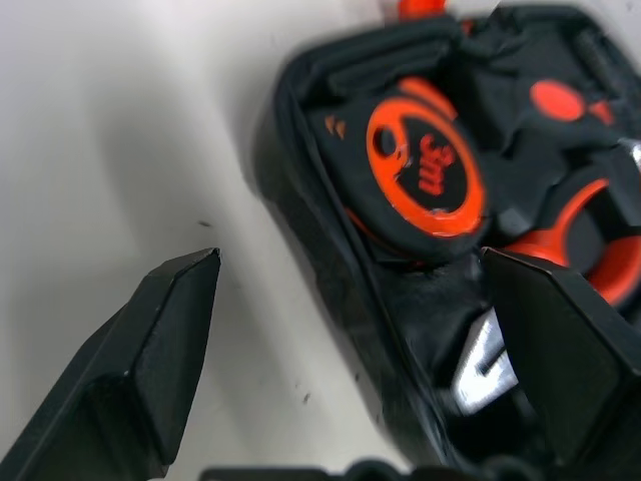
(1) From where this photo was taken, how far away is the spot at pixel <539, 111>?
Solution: Close to 156 millimetres.
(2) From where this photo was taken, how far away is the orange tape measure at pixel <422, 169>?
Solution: Close to 120 millimetres.
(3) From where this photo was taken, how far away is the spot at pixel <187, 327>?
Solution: Close to 79 millimetres.
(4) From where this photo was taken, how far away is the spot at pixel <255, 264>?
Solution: Close to 116 millimetres.
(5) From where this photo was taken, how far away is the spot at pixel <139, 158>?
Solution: Close to 110 millimetres.
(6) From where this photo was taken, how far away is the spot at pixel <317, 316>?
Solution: Close to 120 millimetres.
